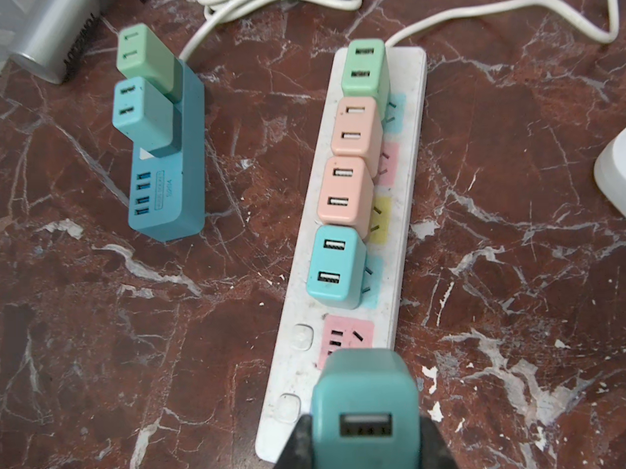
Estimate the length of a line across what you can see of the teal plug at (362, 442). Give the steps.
Actual size ≈ 2.5 cm
Opposite edges: (313, 442), (420, 442)
Size in the image = 420 − 313 = 107 px
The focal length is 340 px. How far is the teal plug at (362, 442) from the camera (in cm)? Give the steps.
Depth = focal length × actual size ÷ size in the image = 340 × 2.5 ÷ 107 = 7.9 cm
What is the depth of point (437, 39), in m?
0.315
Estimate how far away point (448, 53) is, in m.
0.308
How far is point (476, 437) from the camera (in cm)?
22.2
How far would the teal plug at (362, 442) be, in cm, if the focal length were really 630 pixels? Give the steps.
Depth = focal length × actual size ÷ size in the image = 630 × 2.5 ÷ 107 = 14.7 cm
